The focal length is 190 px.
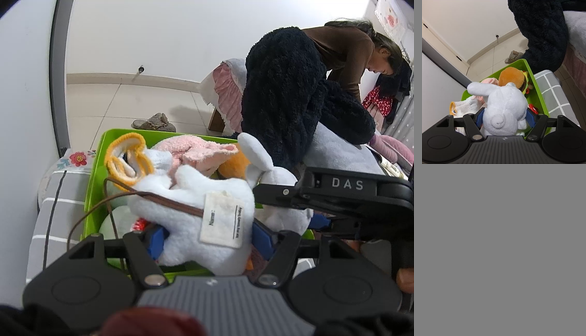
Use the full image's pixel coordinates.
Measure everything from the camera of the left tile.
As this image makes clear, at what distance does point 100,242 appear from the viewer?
3.25 inches

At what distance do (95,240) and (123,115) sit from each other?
1.073m

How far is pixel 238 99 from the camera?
69.5 centimetres

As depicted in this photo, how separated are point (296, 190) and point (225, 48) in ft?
4.856

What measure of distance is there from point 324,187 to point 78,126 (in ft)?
3.508

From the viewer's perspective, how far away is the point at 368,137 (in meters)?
0.405

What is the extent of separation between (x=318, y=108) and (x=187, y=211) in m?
0.427

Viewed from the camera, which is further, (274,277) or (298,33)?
(298,33)

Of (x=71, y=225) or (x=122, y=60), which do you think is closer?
(x=71, y=225)

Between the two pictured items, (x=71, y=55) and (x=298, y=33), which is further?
(x=71, y=55)

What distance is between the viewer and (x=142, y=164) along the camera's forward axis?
15.9 cm

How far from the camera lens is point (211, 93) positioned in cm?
84.3

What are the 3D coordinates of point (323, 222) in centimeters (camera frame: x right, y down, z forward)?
(14.5, 4.6, 22.0)

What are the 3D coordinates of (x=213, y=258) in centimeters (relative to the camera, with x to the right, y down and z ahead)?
(0.1, 4.9, 12.6)

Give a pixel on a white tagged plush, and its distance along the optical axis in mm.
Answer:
(207, 220), 127 mm

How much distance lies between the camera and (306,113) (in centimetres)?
38.2

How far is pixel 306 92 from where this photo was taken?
0.369 meters

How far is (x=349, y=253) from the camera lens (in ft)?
0.232
